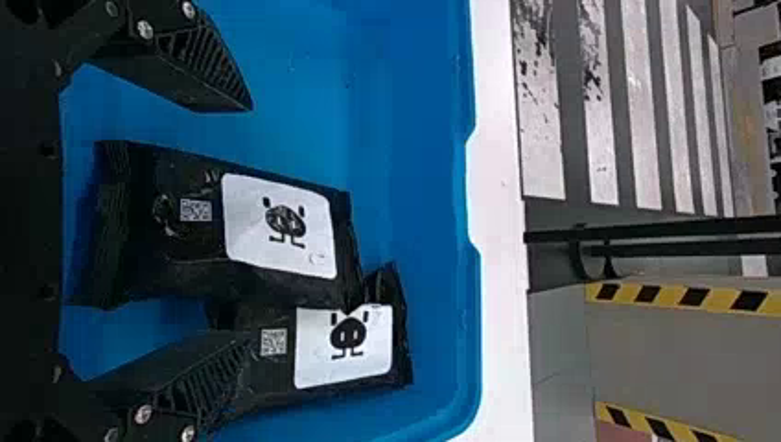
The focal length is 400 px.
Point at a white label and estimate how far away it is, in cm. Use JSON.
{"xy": [277, 214], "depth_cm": 21.4}
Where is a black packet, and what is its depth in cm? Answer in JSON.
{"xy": [216, 229], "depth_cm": 19.2}
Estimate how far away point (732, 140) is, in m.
5.037
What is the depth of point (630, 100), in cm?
283.6
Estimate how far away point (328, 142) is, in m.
0.288
